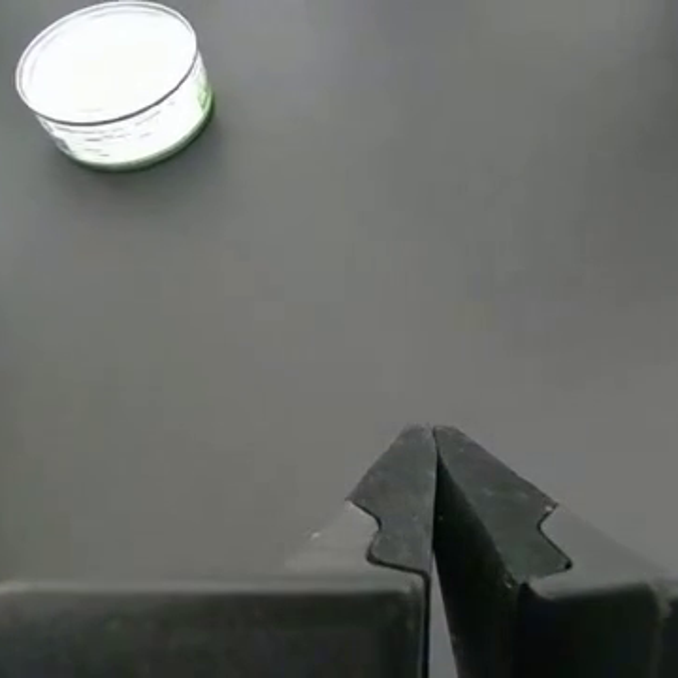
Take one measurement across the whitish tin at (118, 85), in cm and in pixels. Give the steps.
Actual size ≈ 8.0 cm
Endpoints: (32, 110), (202, 62)
Size in pixels = √((202 - 32)² + (110 - 62)²) = 177 px
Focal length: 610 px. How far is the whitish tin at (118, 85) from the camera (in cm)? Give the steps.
Depth = focal length · actual size / size in pixels = 610 · 8.0 / 177 = 27.6 cm
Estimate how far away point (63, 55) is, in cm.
29.0
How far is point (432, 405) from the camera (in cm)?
23.3
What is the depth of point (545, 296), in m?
0.252
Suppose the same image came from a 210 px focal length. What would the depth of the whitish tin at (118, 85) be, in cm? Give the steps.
Depth = focal length · actual size / size in pixels = 210 · 8.0 / 177 = 9.5 cm
